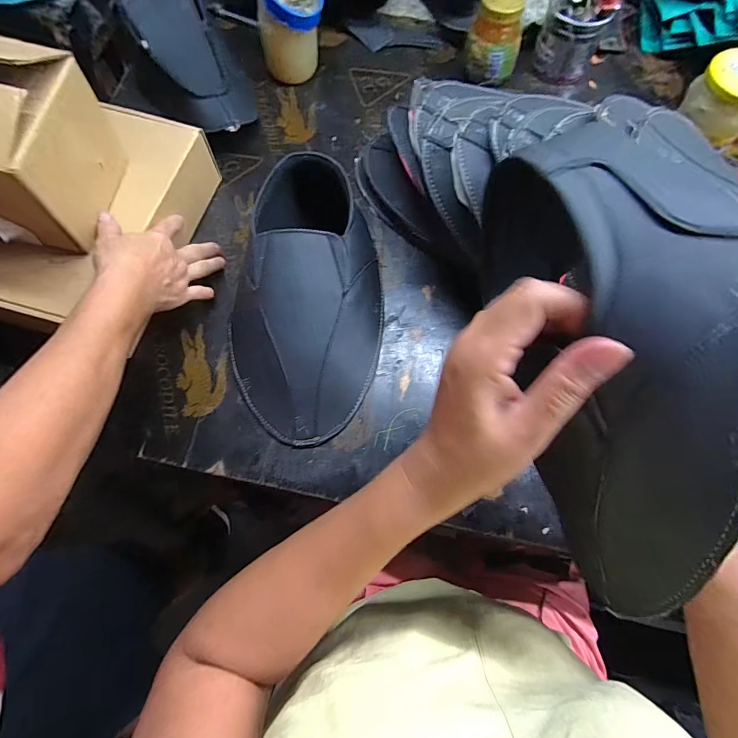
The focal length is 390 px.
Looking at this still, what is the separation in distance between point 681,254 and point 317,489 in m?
0.341

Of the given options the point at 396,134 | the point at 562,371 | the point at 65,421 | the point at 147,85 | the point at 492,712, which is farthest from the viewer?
the point at 147,85

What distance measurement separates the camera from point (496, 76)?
0.569m

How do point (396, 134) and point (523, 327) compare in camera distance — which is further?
point (396, 134)

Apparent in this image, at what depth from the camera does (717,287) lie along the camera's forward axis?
17.6 centimetres

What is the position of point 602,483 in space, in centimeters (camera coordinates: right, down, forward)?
(13.5, 6.7, 22.2)

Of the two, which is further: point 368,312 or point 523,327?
point 368,312

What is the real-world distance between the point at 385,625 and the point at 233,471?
21.0 cm

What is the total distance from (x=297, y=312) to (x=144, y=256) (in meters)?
0.148

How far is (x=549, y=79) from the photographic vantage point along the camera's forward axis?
0.591 m

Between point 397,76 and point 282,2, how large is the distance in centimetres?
17.5

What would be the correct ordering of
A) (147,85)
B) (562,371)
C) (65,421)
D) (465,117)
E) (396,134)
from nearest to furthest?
(562,371) → (65,421) → (465,117) → (396,134) → (147,85)

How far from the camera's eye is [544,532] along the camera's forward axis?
0.378 m

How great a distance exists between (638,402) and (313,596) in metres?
0.214

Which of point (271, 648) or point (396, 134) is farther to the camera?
point (396, 134)

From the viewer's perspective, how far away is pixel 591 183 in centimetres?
18.5

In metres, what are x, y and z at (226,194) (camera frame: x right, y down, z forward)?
(-0.188, -0.227, 0.533)

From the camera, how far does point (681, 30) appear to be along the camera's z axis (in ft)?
1.912

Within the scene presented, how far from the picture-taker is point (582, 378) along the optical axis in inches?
7.19

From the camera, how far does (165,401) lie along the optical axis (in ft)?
1.403

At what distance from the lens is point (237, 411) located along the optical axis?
16.75 inches

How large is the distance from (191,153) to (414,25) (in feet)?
1.348

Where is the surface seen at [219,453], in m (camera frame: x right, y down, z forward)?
(-0.158, 0.091, 0.409)
